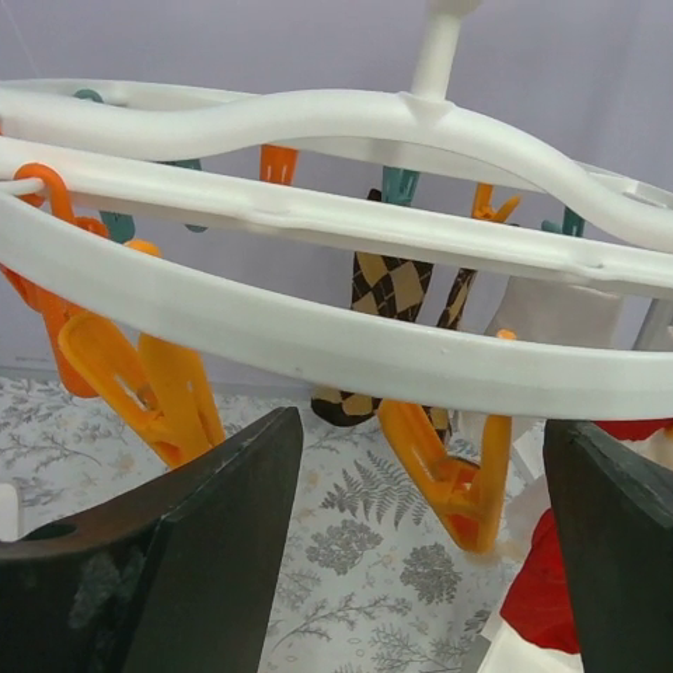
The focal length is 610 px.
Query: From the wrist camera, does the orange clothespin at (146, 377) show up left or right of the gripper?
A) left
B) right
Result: A
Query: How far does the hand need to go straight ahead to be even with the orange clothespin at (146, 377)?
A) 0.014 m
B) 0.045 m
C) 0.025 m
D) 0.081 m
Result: A
